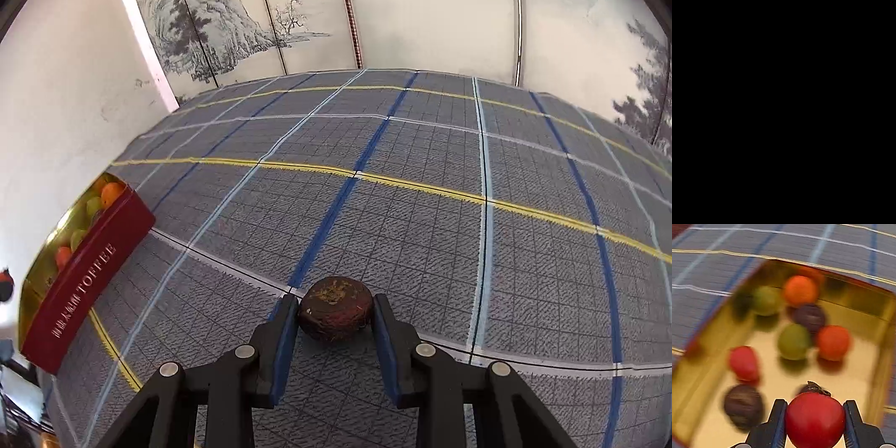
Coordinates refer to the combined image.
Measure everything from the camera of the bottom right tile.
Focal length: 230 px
breadth of the red round fruit seen at (814, 422) (cm)	2.9
sensor-to-red round fruit seen at (814, 422) distance (cm)	9.6
